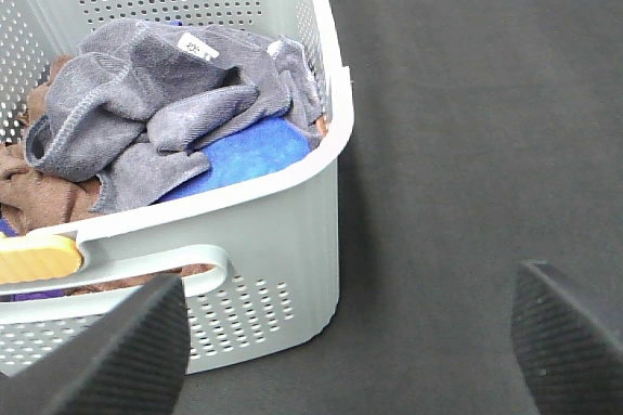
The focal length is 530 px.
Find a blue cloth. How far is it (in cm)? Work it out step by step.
Location: (255, 157)
Endpoints: (168, 193), (299, 132)
Span in pixels = √((299 − 168)² + (193 − 132)²) = 145 px
True span ≈ 10.8 cm
Distance from the camera = focal length × true span / span in pixels = 530 × 10.8 / 145 = 39.5 cm
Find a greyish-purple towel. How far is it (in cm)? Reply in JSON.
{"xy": [164, 108], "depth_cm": 40.4}
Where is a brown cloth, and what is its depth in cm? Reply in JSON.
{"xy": [27, 184], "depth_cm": 37.3}
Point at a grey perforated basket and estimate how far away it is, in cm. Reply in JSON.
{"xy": [294, 211], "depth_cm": 24.3}
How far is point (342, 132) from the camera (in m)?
0.237
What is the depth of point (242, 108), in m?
0.418
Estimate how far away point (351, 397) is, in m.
0.346
